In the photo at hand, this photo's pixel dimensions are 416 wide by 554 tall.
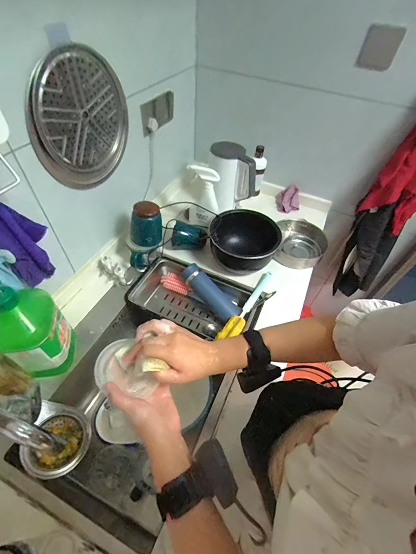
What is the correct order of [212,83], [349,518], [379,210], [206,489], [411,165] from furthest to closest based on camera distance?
[212,83] > [379,210] > [411,165] > [206,489] > [349,518]

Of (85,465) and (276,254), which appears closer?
(85,465)

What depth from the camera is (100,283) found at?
32.41 inches

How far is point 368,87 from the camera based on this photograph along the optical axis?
73.5 centimetres

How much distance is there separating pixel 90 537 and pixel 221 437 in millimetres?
289

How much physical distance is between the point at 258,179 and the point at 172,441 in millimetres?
1030

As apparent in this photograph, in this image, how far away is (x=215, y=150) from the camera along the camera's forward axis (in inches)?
34.49

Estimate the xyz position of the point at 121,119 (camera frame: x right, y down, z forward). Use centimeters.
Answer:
(-22.5, -41.2, 68.5)

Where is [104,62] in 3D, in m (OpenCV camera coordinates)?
(-0.228, -0.471, 0.575)

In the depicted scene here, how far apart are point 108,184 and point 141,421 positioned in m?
0.734

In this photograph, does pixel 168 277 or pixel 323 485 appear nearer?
pixel 323 485

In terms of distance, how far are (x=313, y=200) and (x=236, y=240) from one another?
406 mm

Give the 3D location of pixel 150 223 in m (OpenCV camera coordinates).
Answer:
(-0.170, -0.157, 0.776)

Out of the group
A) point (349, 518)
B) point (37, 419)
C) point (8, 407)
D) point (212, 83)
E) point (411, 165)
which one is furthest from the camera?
point (212, 83)

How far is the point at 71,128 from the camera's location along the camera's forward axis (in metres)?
0.578

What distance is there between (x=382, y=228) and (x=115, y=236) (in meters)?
0.995

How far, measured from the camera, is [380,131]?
0.886m

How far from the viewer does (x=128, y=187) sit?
0.900m

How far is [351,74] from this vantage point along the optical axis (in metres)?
0.733

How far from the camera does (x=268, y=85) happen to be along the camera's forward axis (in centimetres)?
95.6

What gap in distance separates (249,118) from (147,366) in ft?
3.908

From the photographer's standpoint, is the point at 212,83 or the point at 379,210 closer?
the point at 379,210

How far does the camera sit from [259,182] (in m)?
1.138
